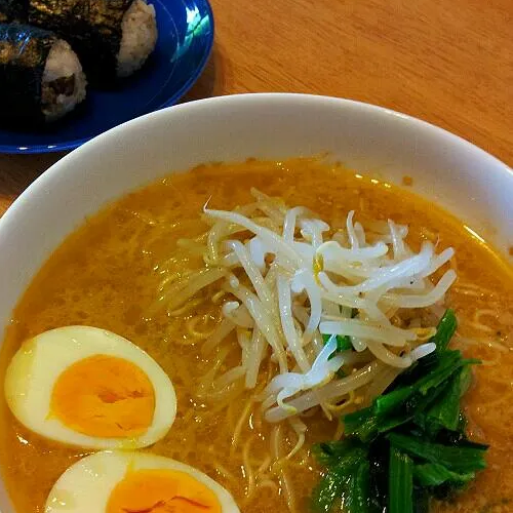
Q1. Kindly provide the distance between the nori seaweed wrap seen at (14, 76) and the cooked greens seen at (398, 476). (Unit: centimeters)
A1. 20.4 cm.

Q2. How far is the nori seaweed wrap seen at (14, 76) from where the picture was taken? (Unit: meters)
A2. 0.375 m.

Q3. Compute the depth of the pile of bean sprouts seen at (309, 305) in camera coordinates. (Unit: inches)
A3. 12.3 in.

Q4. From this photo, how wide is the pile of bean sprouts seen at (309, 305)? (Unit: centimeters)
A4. 8.4 cm.

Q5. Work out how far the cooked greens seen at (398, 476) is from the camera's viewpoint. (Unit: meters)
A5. 0.279 m.

